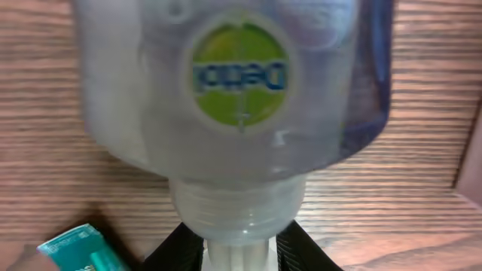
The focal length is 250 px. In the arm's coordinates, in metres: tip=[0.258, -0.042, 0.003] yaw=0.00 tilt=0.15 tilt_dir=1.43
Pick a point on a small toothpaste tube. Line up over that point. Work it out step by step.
Small toothpaste tube: at (79, 251)
Going straight down, the gripper lands at: (239, 223)
Offset right in the image ≈ -0.070 m
Offset up in the image ≈ -0.020 m
Image right, in the arm's axes = (cos(yaw), sin(yaw)) = (cos(0.00), sin(0.00)) = (1.000, 0.000)
Image up, in the arm's axes = (-sin(yaw), cos(yaw)) = (0.000, 1.000)
Move = offset right * image right + offset up * image up = -0.070 * (1.000, 0.000) + (-0.020) * (0.000, 1.000) = (-0.070, -0.020) m
Goal = tip + move = (0.258, -0.042) + (-0.070, -0.020) = (0.188, -0.062) m
Length of the move = sqrt((-0.070)^2 + (-0.020)^2) = 0.073 m
Lined up before the move (within 0.02 m)? 0.073 >= 0.02, so no
